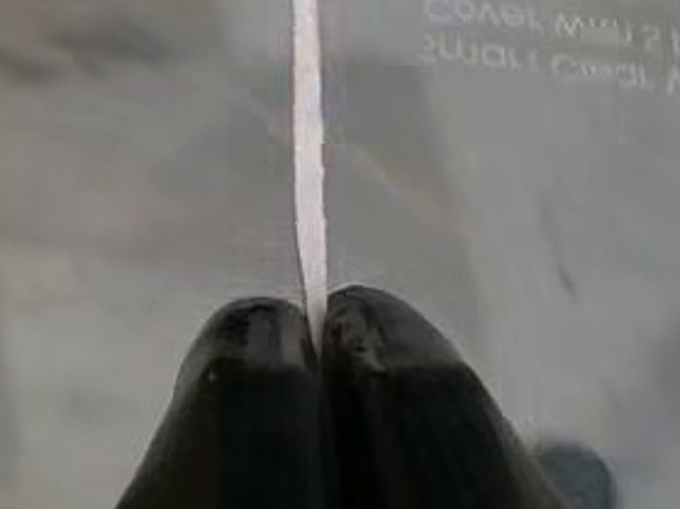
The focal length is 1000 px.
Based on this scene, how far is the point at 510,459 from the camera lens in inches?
2.68

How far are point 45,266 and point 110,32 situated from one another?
187mm

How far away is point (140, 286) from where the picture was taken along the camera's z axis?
68.4 cm

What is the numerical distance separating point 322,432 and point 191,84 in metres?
0.670

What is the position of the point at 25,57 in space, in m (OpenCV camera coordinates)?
(-0.245, -0.154, 0.746)

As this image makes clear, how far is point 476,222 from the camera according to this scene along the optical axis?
65.3 centimetres

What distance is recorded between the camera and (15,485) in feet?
2.171

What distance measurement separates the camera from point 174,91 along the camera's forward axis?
71.7 centimetres

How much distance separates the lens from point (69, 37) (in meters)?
0.744

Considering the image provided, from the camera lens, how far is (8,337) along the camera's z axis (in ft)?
2.254

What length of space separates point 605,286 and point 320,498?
1.999ft

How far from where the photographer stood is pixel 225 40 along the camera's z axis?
2.349ft

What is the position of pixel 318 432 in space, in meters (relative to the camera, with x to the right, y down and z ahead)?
(-0.002, 0.012, 0.069)

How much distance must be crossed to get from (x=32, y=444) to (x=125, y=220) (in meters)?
0.170

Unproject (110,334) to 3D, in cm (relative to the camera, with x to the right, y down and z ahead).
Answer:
(-16.1, 5.6, 67.8)

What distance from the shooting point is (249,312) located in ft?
0.280
